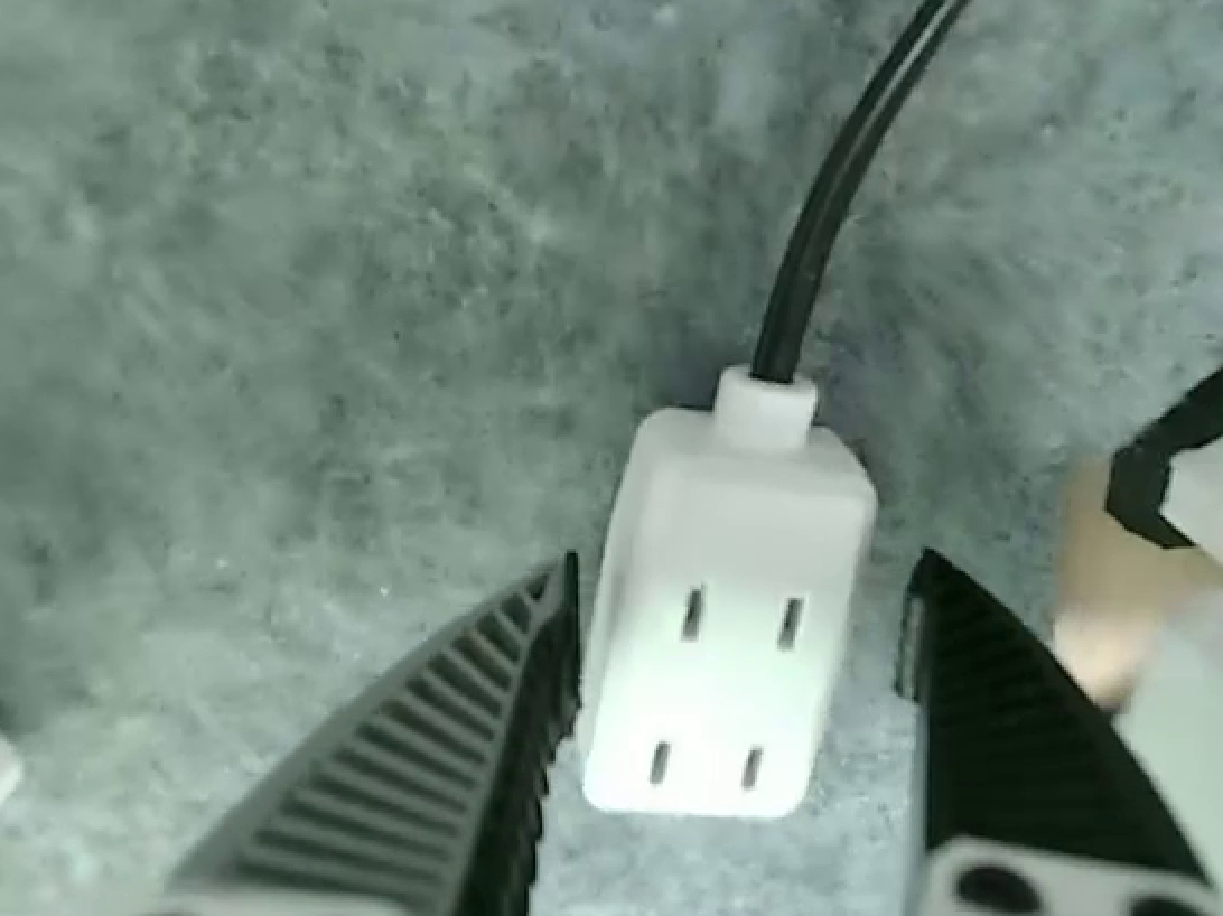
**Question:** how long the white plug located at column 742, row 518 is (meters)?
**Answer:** 0.056

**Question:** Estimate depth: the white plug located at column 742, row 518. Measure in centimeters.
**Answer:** 11.6

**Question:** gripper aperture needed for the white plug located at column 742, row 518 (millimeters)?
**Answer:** 31

